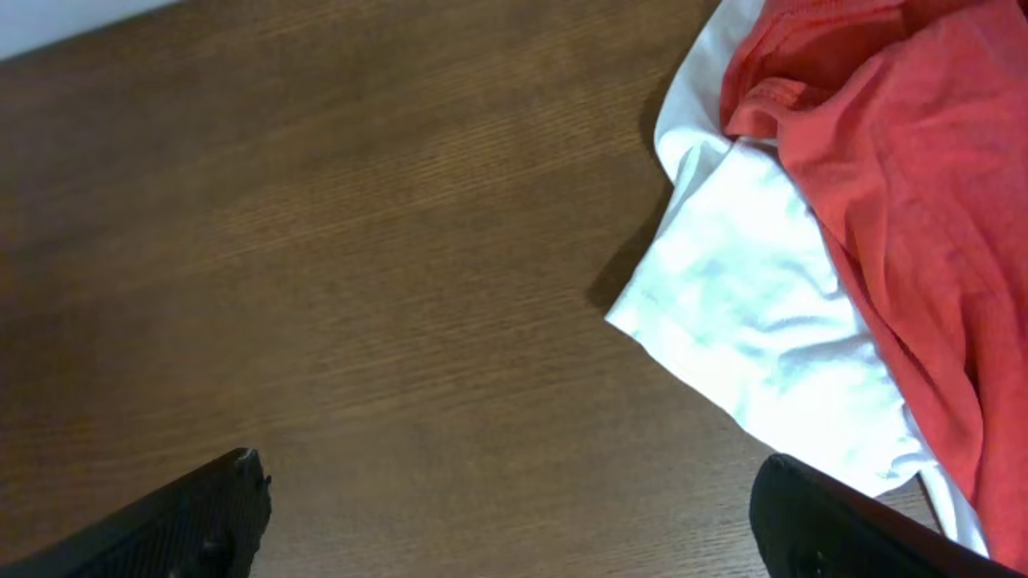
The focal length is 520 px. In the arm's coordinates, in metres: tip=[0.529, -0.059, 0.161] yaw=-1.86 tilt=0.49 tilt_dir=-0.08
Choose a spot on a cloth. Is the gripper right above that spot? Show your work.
Cloth: at (893, 109)
Going straight down, the gripper lands at: (546, 374)
Error right in the image: about 0.141 m
Error up in the image: about 0.113 m
Image right, in the arm's axes = (cos(yaw), sin(yaw)) = (cos(-1.86), sin(-1.86)) = (-0.285, -0.958)
Image up, in the arm's axes = (-sin(yaw), cos(yaw)) = (0.958, -0.285)
Move = error right * image right + error up * image up = 0.141 * (-0.285, -0.958) + 0.113 * (0.958, -0.285) = (0.068, -0.167) m
New position = tip + move = (0.529, -0.059) + (0.068, -0.167) = (0.597, -0.226) m
Length of the move = sqrt(0.068^2 + (-0.167)^2) = 0.180 m
Lined up (within 0.02 m)? 0.180 >= 0.02, so no
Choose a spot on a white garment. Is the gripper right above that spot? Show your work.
White garment: at (736, 310)
Going straight down, the gripper lands at: (546, 374)
Error right in the image: about 0.086 m
Error up in the image: about 0.032 m
Image right, in the arm's axes = (cos(yaw), sin(yaw)) = (cos(-1.86), sin(-1.86)) = (-0.285, -0.958)
Image up, in the arm's axes = (-sin(yaw), cos(yaw)) = (0.958, -0.285)
Move = error right * image right + error up * image up = 0.086 * (-0.285, -0.958) + 0.032 * (0.958, -0.285) = (0.006, -0.092) m
New position = tip + move = (0.529, -0.059) + (0.006, -0.092) = (0.535, -0.151) m
Length of the move = sqrt(0.006^2 + (-0.092)^2) = 0.092 m
Lined up (within 0.02 m)? 0.092 >= 0.02, so no
